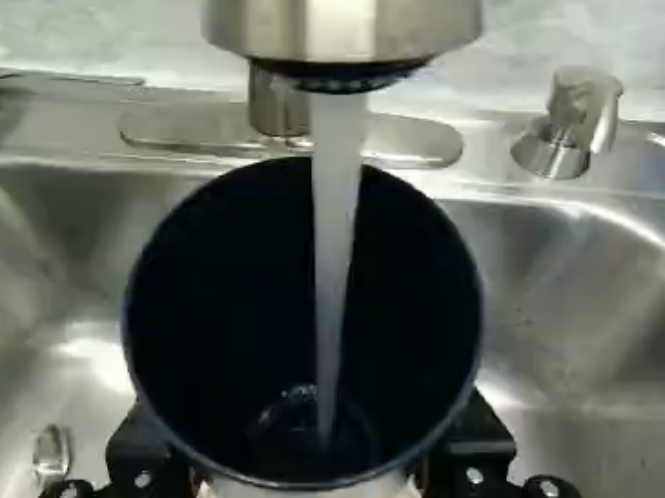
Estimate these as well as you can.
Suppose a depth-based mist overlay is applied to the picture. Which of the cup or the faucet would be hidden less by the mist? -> the cup
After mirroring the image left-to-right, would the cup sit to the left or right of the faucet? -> right
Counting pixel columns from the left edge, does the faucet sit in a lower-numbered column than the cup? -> no
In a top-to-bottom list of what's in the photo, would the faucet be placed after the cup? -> no
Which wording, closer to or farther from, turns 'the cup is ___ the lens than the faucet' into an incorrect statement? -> farther from
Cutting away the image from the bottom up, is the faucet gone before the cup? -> no
